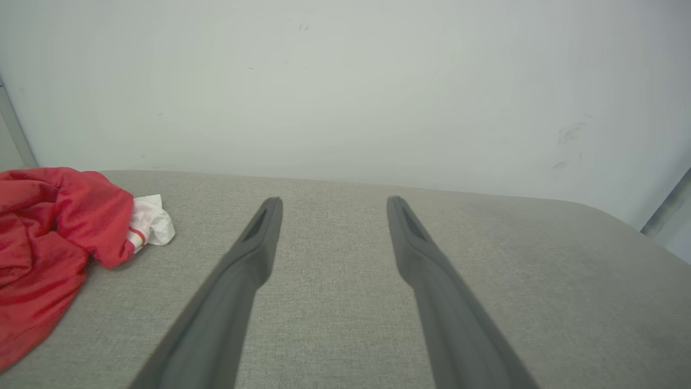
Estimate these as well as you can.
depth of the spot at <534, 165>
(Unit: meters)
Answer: 0.732 m.
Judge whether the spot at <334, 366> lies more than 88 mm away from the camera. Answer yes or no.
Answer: Yes.
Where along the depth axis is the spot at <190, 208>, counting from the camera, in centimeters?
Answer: 35.7 cm.
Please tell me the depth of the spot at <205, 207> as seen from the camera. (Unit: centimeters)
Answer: 36.3 cm.
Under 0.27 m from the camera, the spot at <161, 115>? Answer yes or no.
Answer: No.
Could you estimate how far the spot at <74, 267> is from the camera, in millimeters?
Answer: 225 mm.
